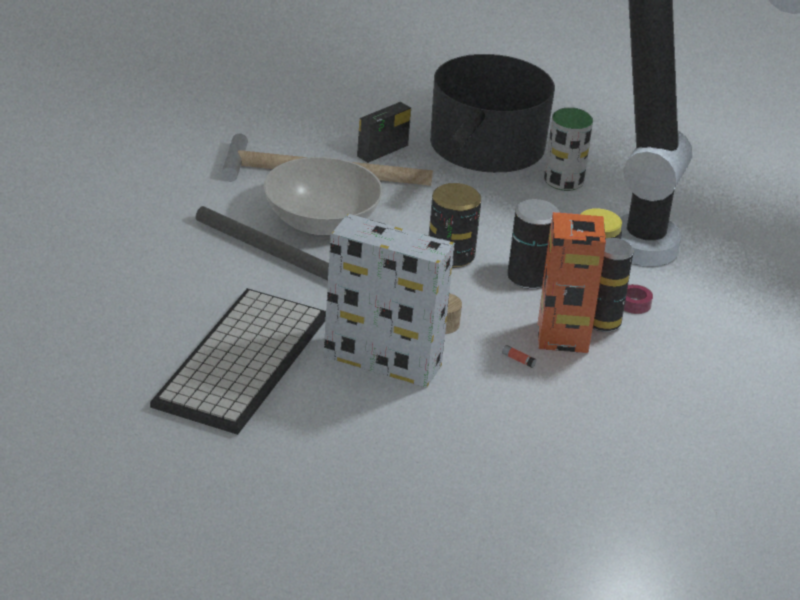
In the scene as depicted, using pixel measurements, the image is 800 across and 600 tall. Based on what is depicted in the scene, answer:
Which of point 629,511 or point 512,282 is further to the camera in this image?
point 512,282

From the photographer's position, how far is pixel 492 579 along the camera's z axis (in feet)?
7.676

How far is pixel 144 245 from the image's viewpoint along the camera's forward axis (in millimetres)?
2889

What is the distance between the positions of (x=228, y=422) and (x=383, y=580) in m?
0.342

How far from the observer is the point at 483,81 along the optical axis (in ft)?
10.695

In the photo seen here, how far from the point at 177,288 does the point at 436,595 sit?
0.719 metres

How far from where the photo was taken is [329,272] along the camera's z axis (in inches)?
102.65

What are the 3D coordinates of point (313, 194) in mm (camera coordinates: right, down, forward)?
(-136, -166, 3022)

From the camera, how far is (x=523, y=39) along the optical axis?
11.627 feet

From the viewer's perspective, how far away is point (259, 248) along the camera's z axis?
2.890 m

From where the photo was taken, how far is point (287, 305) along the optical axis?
2.757 meters

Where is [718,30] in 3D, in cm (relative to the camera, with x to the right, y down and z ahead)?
(60.2, -51.0, 363.3)

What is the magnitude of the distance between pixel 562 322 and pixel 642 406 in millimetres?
169

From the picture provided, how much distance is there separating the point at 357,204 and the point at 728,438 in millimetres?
730

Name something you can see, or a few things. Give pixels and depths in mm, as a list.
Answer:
- box [571,282]: 2674 mm
- can [613,285]: 2737 mm

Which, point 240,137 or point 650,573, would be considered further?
point 240,137

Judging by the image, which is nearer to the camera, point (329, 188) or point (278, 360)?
point (278, 360)

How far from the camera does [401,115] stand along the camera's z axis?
123.63 inches
